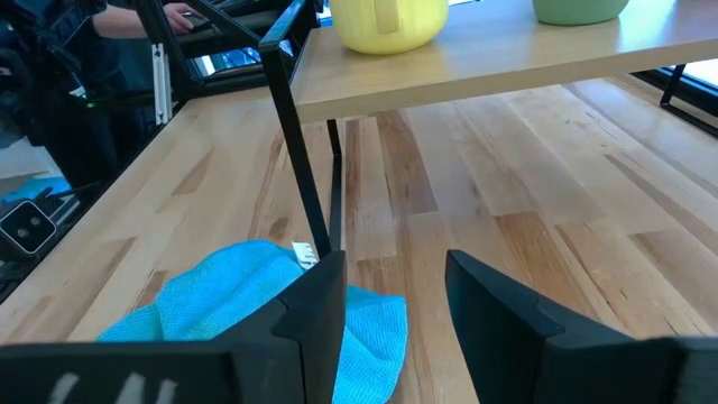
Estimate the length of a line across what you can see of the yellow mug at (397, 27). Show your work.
Physical span ≈ 7.4 cm
Endpoints: (334, 27), (441, 27)
Span in pixels = 441 - 334 = 107 px
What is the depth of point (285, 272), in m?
0.261
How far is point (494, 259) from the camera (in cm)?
28.4
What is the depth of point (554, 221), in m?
0.305
